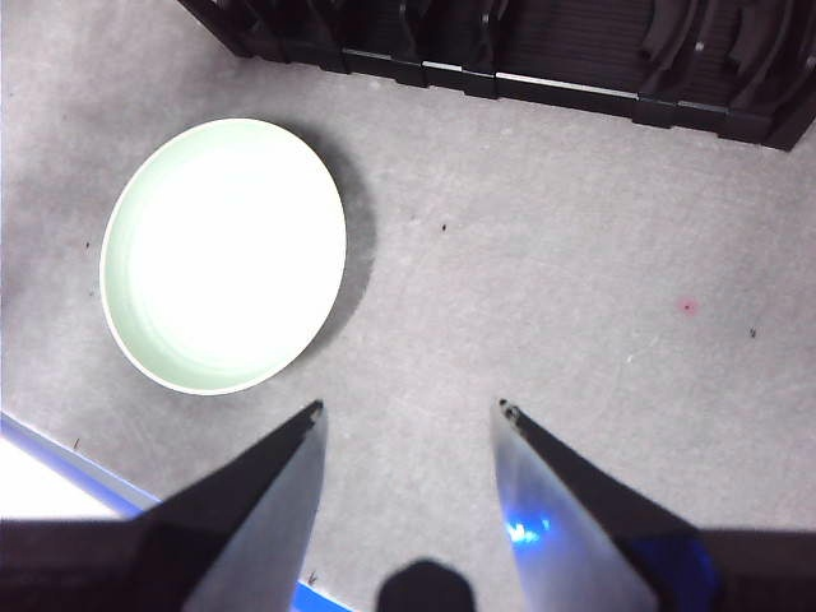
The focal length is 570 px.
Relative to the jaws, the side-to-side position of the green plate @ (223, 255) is 5.8 in left.
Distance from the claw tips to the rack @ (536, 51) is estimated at 12.8 in.
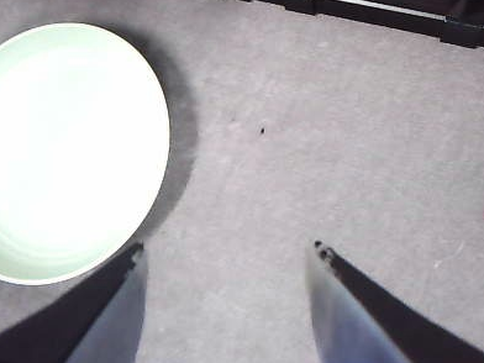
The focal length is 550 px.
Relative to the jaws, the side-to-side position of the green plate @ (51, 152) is 5.8 in left.
